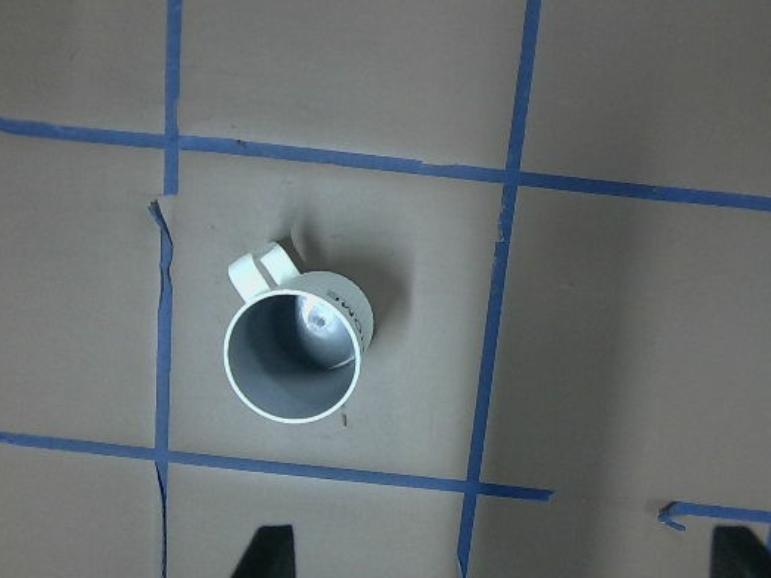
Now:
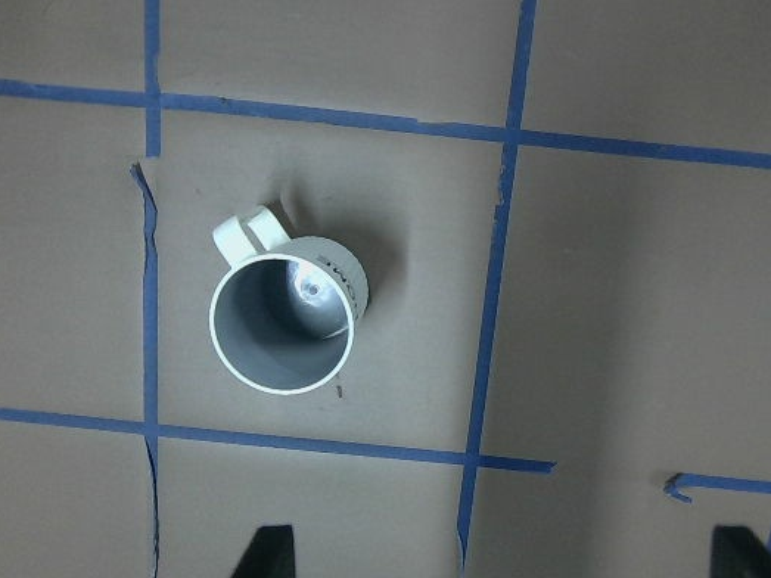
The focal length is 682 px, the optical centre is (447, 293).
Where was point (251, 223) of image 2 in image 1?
[263, 259]
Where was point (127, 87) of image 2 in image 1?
[148, 130]
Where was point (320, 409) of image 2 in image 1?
[326, 437]
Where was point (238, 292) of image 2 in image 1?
[250, 326]
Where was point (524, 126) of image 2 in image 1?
[523, 168]
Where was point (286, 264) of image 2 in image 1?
[296, 299]
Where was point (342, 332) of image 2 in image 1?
[348, 363]
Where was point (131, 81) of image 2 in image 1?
[152, 124]
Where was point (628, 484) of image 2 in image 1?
[624, 512]
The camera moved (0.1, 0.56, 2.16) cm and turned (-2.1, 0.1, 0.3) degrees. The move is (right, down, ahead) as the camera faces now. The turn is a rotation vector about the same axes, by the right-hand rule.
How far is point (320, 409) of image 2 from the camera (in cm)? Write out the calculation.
Same point in image 1: (326, 437)
Lens distortion: small
With the camera's turn undone = (326, 437) rotated by (2.1, -0.1, -0.3) degrees = (326, 412)
Parallax in x = 326 − 320 = 6 px, too small to triangulate
Depth by eye ≈ 50.5 cm
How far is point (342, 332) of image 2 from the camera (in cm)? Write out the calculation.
Same point in image 1: (348, 363)
Lens distortion: small
With the camera's turn undone = (348, 363) rotated by (2.1, -0.1, -0.3) degrees = (347, 338)
Parallax in y = 338 − 332 = 6 px, too small to triangulate
Depth by eye ≈ 48.9 cm
